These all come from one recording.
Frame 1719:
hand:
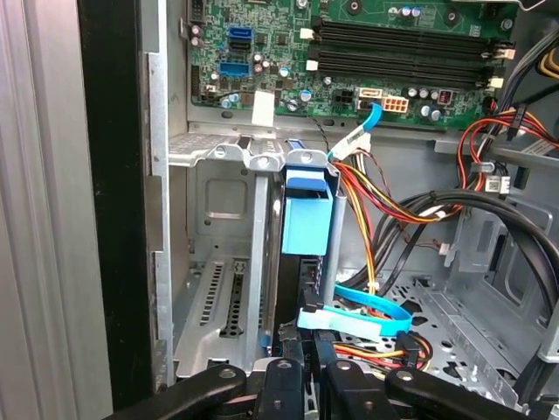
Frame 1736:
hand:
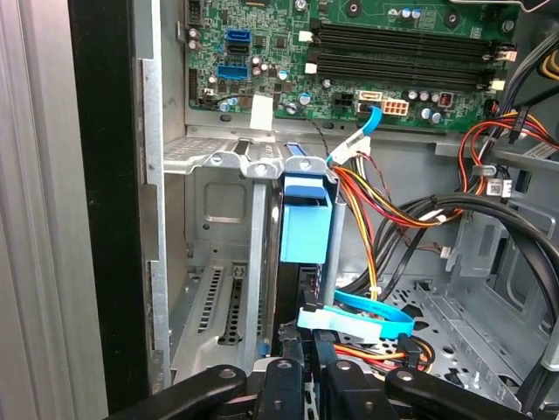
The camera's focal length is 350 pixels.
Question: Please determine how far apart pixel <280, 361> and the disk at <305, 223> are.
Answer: 2.3 in

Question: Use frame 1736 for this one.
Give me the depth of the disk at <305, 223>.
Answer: 5.9 in

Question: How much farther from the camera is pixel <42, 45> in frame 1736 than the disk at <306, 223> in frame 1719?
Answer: 4.3 in

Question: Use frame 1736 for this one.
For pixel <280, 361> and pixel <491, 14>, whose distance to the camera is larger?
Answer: pixel <491, 14>

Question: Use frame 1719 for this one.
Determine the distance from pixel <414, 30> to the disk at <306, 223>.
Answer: 7.7 in

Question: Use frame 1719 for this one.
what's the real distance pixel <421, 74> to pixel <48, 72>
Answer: 11.6 in

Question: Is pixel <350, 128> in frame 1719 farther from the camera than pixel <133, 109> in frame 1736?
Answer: yep

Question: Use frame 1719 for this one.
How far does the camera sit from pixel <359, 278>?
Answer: 10.3 in

